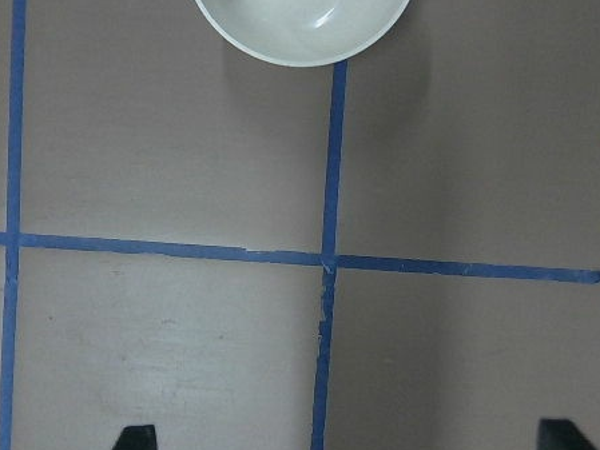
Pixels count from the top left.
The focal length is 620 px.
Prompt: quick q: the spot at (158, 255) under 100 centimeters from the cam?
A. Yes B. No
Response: A.

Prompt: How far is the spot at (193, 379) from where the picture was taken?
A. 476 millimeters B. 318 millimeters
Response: A.

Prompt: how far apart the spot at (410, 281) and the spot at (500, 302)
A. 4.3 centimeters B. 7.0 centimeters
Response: B.

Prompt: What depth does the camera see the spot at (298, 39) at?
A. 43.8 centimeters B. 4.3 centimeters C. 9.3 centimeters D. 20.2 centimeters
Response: A.

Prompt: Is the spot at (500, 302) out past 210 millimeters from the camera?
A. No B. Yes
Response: B.

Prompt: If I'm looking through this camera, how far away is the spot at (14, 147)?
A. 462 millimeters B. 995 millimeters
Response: A.

